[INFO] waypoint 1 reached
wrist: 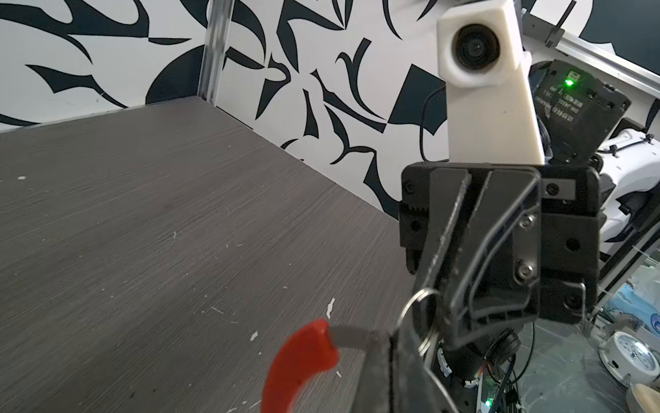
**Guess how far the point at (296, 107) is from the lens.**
The point at (296, 107) sits about 32.9 in away.

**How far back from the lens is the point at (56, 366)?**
The camera is 15.5 in from the point at (56, 366).

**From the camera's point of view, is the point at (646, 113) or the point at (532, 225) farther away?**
Looks like the point at (646, 113).

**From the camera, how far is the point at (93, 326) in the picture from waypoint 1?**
Around 16.8 in.

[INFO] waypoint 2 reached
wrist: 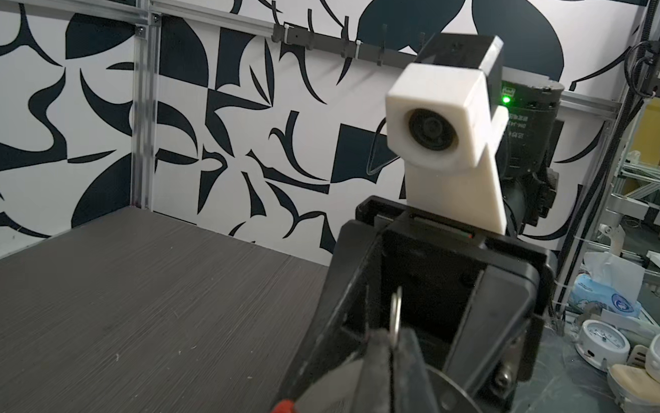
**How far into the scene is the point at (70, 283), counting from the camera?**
The point at (70, 283) sits about 25.9 in away.

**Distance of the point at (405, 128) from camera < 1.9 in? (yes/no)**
no

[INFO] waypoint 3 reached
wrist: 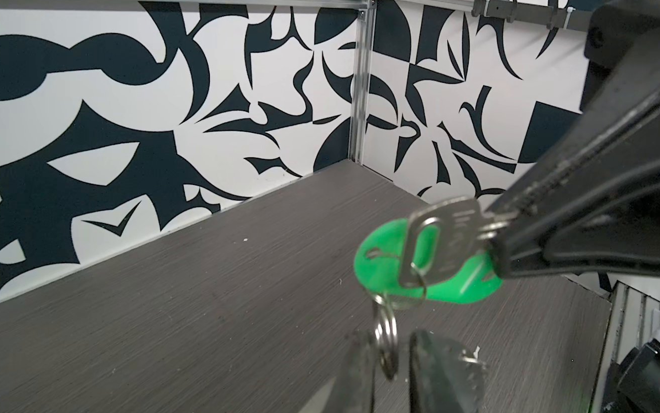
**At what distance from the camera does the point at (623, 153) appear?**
I'd estimate 2.8 in.

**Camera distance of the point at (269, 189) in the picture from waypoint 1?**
The camera is 27.2 in from the point at (269, 189) in the picture from waypoint 1.

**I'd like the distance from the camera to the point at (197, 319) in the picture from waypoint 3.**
Its depth is about 22.5 in.

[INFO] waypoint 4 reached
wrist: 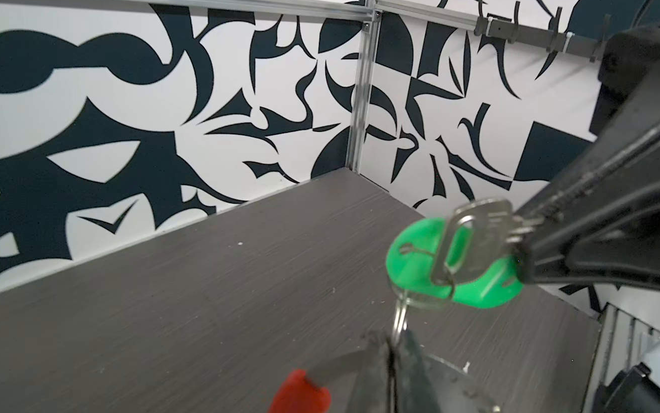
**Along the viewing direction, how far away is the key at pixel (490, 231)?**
Depth: 3.1 in.

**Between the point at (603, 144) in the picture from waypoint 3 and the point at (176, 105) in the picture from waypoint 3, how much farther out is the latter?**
23.1 in behind.

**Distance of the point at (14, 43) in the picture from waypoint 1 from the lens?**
It's roughly 22.8 in from the lens.

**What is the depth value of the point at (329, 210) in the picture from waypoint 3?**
Around 31.6 in.

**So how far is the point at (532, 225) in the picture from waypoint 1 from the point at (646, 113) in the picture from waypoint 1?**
23.9 in or so.

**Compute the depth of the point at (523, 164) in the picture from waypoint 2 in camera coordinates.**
Approximately 7.3 in.

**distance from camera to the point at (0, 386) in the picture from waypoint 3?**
Roughly 20.0 in from the viewpoint.

